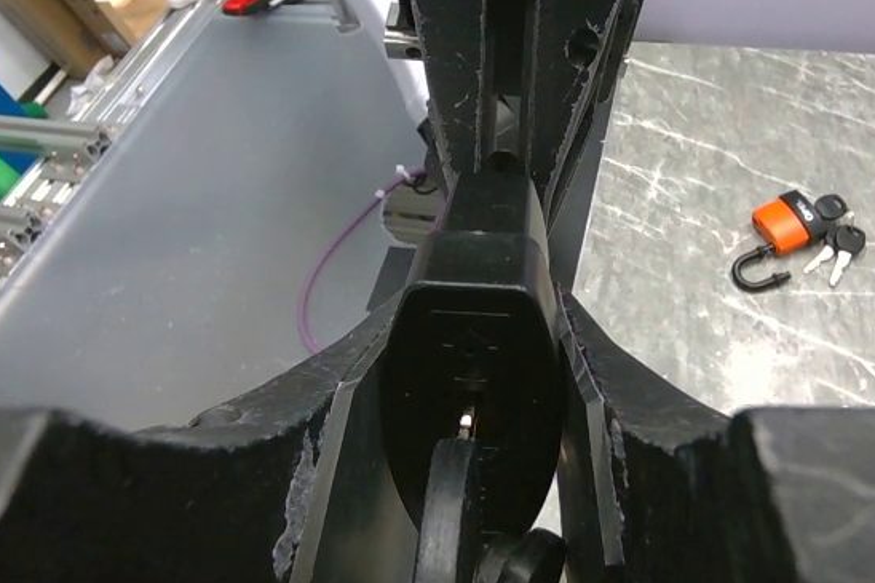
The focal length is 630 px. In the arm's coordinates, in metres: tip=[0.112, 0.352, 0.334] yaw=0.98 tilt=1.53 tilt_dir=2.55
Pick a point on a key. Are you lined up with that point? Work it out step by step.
Key: at (851, 240)
Spot straight below the gripper: (484, 302)
Error right in the picture ≈ 0.242 m
Error up in the picture ≈ 0.220 m
Picture right, in the arm's axes = (cos(yaw), sin(yaw)) = (cos(0.98), sin(0.98)) = (0.557, 0.830)
Picture up, in the arm's axes = (-sin(yaw), cos(yaw)) = (-0.830, 0.557)
Move = error right × picture right + error up × picture up = 0.242 × (0.557, 0.830) + 0.220 × (-0.830, 0.557) = (-0.048, 0.323) m
New position = tip + move = (0.112, 0.352) + (-0.048, 0.323) = (0.064, 0.675) m
Distance to move = √((-0.048)² + 0.323²) = 0.327 m
Lined up (within 0.02 m)? 0.327 ≥ 0.02, so no
